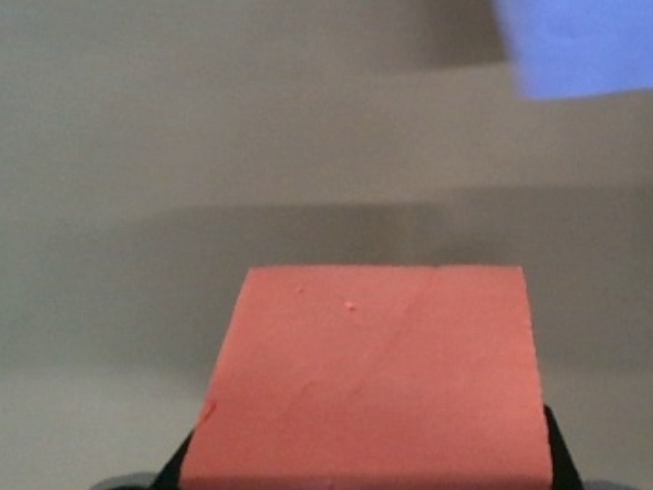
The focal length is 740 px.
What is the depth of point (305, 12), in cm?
19.3
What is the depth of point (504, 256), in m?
0.23
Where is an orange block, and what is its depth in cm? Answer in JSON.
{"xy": [370, 468], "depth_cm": 11.9}
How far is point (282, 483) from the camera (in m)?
0.12
